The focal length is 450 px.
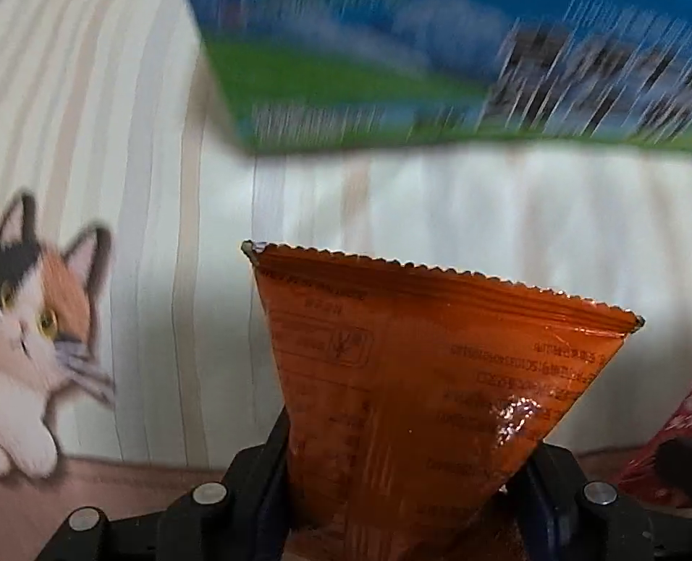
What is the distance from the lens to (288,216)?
0.699 feet

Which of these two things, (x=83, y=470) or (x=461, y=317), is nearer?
(x=461, y=317)

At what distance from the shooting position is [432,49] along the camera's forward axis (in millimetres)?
138

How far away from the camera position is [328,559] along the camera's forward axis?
8.7cm

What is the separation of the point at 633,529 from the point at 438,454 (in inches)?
1.59

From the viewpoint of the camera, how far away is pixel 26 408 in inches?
7.84

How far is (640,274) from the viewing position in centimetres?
18.8

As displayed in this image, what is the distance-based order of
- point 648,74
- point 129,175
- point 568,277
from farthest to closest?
point 129,175, point 568,277, point 648,74

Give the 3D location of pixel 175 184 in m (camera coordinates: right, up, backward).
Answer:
(-0.091, 0.050, -0.220)

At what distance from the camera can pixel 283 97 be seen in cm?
16.4

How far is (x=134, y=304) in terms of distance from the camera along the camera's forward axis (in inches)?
8.29

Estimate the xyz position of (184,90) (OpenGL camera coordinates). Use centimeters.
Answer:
(-9.5, 10.9, -22.9)

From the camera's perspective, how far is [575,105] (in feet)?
0.539

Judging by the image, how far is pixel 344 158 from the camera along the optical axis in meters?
0.215

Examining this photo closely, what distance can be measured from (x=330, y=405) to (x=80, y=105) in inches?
10.29

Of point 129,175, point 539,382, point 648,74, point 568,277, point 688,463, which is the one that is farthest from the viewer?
point 129,175

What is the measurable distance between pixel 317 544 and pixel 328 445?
2.7 cm

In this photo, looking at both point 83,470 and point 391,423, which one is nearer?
point 391,423

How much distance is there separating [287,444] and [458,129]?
0.156 metres

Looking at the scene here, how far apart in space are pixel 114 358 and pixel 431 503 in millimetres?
188

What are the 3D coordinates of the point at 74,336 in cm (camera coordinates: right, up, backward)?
(-14.9, -2.9, -21.0)

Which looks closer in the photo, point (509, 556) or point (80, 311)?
point (509, 556)

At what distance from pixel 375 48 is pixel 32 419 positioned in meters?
0.252
